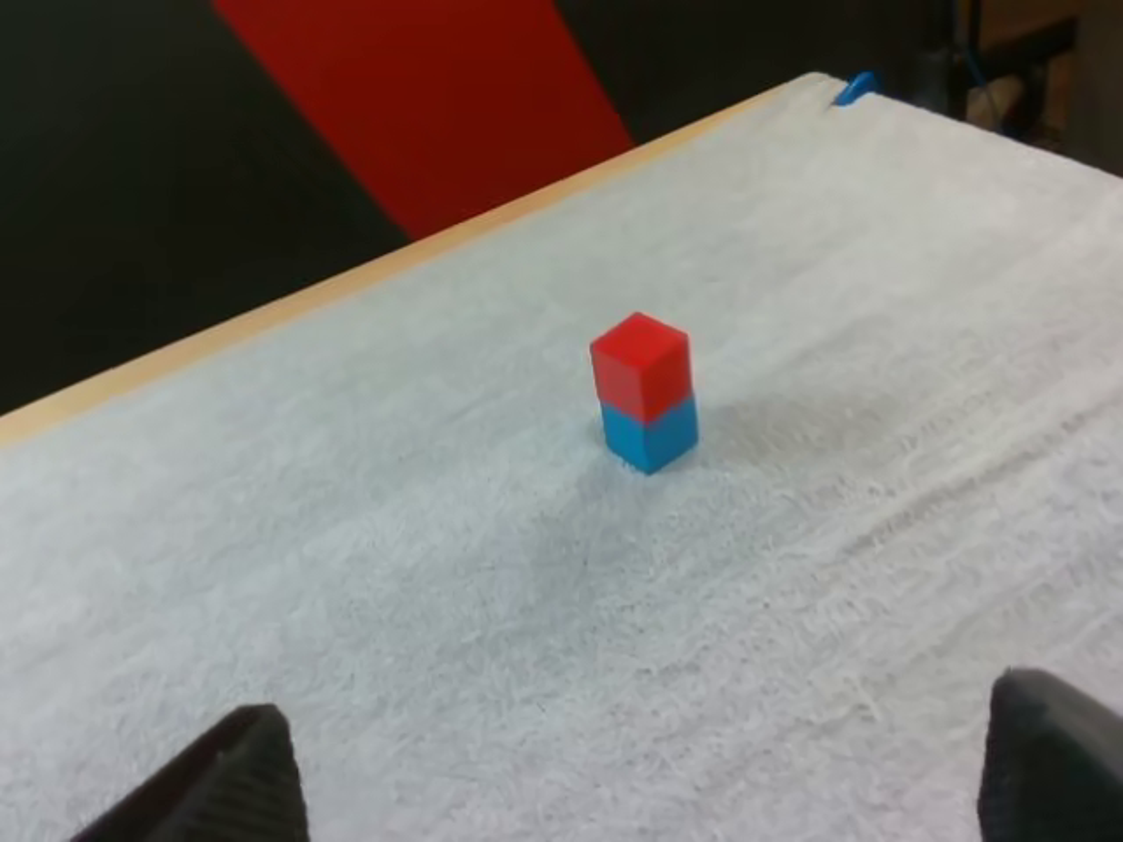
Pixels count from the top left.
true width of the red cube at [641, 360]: 0.06 meters
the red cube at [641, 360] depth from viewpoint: 0.56 meters
